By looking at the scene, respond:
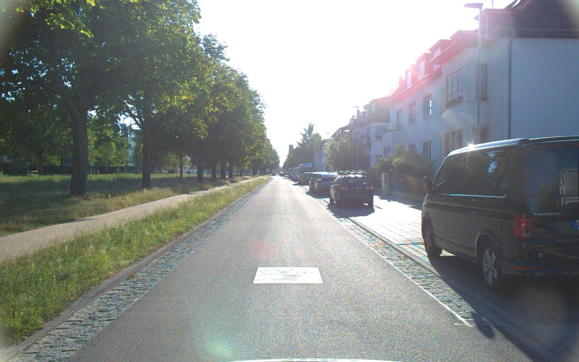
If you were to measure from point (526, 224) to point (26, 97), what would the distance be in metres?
17.1

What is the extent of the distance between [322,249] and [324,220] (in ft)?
22.1

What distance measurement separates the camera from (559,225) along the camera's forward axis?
5.75m

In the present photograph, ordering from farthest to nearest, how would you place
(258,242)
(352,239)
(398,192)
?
(398,192) → (352,239) → (258,242)

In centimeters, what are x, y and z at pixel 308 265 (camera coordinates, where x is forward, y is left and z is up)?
(836, -24, -142)

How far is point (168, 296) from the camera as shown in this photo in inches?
253

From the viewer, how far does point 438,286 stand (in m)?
7.06

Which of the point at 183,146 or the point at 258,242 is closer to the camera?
the point at 258,242

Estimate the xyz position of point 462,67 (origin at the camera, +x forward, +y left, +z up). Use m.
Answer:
(24.38, -8.40, 5.28)

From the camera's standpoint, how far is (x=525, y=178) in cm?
586

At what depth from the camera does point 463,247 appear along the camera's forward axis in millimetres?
7645

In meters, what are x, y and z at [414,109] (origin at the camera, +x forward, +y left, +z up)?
(37.06, -9.14, 5.00)

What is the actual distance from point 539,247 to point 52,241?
30.1ft

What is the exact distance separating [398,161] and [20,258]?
2514cm

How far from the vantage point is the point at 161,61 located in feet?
53.6

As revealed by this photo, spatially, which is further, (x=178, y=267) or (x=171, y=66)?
(x=171, y=66)

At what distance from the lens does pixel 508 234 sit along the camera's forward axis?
597cm

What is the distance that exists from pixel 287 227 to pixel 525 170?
924 centimetres

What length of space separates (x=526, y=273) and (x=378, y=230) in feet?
26.6

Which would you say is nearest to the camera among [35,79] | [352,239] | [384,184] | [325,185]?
[352,239]

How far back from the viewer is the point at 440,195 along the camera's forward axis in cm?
883

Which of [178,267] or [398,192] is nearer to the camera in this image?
[178,267]

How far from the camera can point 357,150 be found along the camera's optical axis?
5405 centimetres
